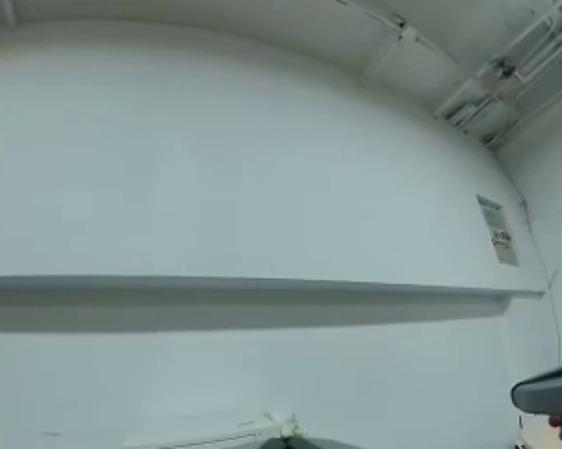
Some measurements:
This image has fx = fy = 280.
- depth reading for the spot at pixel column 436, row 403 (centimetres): 115.1
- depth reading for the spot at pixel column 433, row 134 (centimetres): 207.7
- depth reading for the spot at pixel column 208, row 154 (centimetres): 116.2
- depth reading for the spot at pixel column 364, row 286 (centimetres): 119.8
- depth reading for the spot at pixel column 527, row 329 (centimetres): 173.1
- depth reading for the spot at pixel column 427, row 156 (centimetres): 185.7
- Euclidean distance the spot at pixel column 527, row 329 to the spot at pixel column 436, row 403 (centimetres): 132.3
